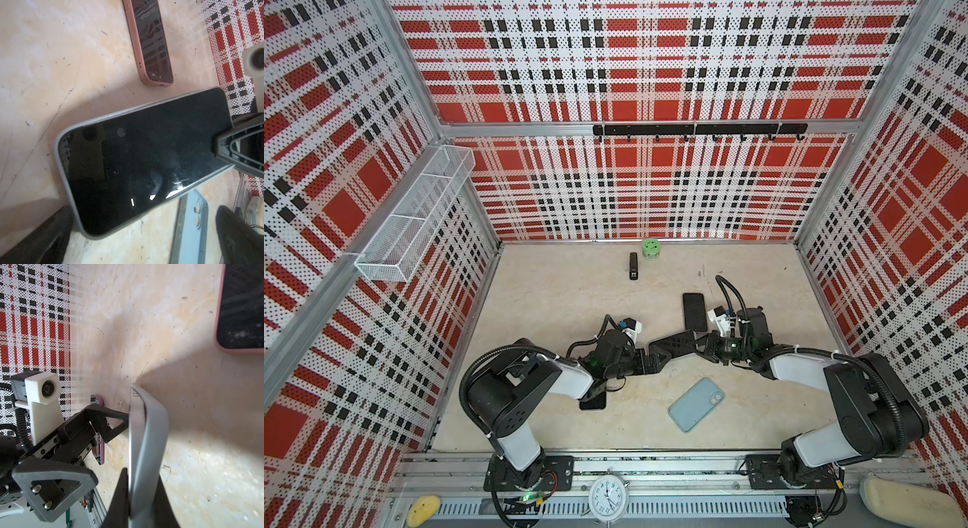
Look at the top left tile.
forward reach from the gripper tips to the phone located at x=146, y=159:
3.2 centimeters.
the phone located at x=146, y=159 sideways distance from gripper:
Right: 0.3 centimeters.
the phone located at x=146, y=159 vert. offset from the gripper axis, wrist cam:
Up: 1.8 centimeters.
